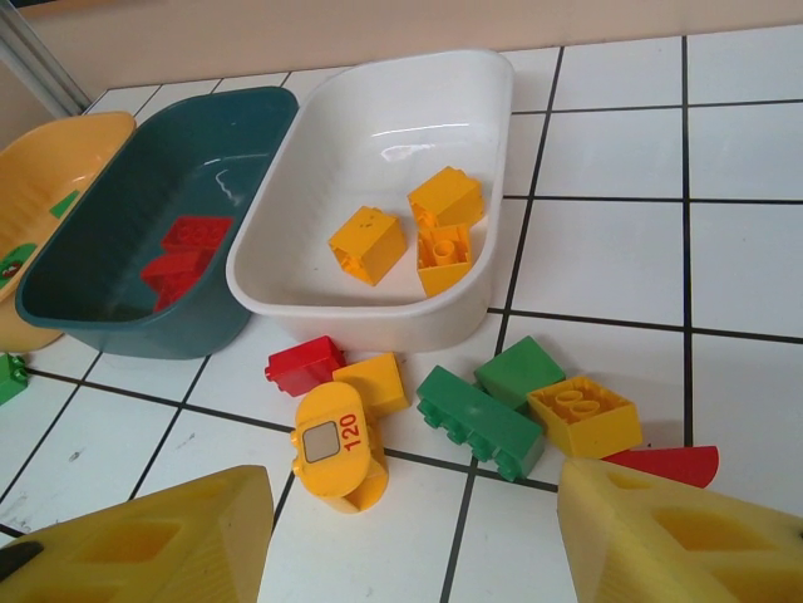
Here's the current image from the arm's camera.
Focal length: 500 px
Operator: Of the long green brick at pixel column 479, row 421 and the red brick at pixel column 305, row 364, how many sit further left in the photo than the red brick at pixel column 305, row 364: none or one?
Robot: none
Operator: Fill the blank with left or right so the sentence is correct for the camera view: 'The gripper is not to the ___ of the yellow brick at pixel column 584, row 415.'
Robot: right
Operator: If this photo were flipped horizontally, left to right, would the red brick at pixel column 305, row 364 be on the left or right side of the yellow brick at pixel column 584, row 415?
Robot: right
